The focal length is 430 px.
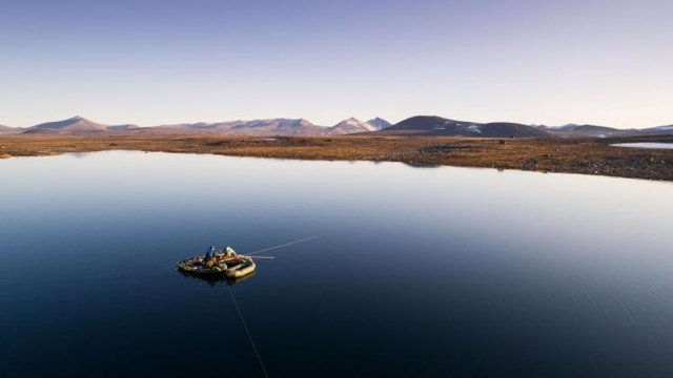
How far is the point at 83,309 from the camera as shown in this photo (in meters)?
21.7

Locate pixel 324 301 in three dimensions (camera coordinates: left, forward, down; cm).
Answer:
(64, 2261, 594)

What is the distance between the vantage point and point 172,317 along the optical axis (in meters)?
20.8

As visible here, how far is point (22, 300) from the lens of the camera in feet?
73.9

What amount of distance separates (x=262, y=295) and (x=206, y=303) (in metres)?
2.93

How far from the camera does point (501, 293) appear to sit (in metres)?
24.2

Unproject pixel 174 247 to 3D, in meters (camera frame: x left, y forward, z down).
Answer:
(11.98, 31.73, 4.30)

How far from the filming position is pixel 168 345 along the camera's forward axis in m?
18.2

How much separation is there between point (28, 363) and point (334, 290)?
14.1 meters

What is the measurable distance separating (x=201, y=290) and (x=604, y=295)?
22727 mm

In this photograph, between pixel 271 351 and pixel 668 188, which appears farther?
pixel 668 188

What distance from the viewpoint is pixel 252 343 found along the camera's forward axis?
18.5 metres

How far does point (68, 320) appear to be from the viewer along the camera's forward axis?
2045cm

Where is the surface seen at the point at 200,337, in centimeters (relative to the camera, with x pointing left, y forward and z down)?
(600, 1897, 656)

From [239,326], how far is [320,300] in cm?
458

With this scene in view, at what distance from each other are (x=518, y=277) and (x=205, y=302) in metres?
18.7

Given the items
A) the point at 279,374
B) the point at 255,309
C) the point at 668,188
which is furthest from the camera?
the point at 668,188

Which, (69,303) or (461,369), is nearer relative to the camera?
(461,369)

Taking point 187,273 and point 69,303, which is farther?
point 187,273

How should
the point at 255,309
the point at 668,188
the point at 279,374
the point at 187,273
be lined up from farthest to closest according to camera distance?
the point at 668,188, the point at 187,273, the point at 255,309, the point at 279,374

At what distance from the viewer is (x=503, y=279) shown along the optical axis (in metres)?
26.4

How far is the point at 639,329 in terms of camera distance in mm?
20422

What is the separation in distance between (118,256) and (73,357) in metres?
13.1
